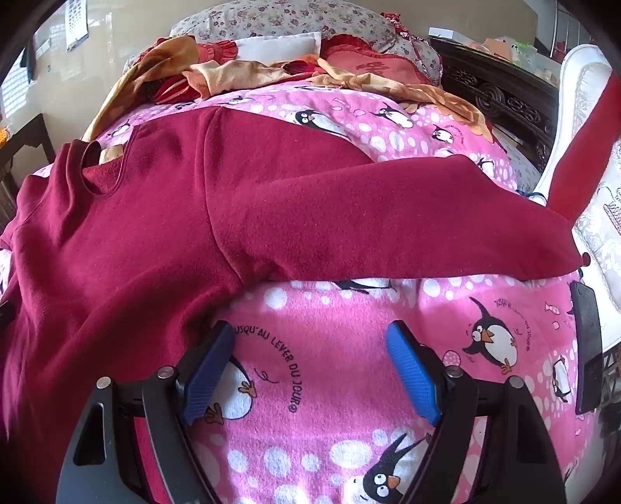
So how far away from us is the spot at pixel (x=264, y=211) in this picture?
142mm
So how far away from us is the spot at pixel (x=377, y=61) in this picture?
595mm
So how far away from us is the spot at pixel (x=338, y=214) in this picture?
141mm
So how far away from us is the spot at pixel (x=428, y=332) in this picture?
141mm
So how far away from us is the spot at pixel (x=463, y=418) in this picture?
47mm
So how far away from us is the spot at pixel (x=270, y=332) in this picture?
123mm
